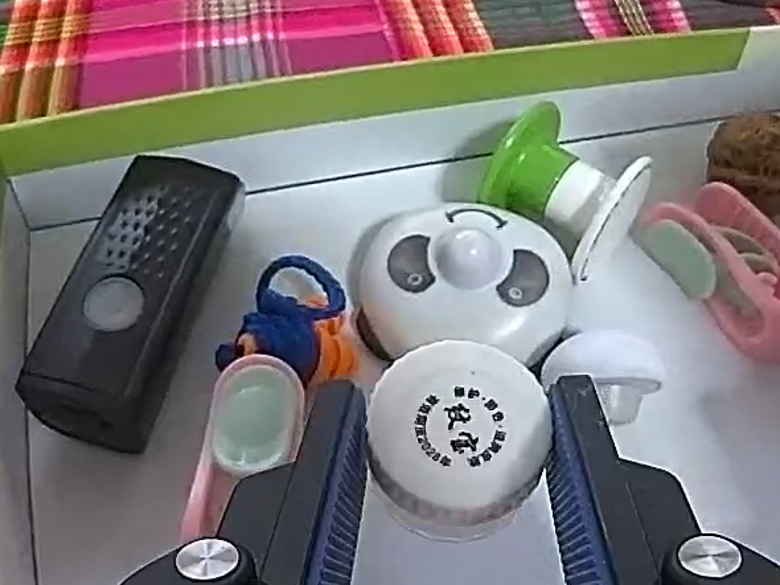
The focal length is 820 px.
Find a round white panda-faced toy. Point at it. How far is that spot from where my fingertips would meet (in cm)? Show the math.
Where the fingertips would meet: at (452, 406), depth ≈ 13.1 cm
Round white panda-faced toy: at (456, 271), depth ≈ 16.7 cm
Forward = object depth - fingertip depth = 16.7 - 13.1 = 3.6 cm
Right of the fingertips ≈ 0.1 cm
Down from the fingertips ≈ -1.9 cm
Straight-line distance = √(forward² + right² + down²) = √(3.6² + 0.1² + (-1.9)²) = 4.1 cm
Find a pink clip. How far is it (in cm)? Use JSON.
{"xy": [772, 295], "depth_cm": 17.5}
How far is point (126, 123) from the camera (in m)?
0.175
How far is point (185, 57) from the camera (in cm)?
23.8
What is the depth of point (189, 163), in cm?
17.8
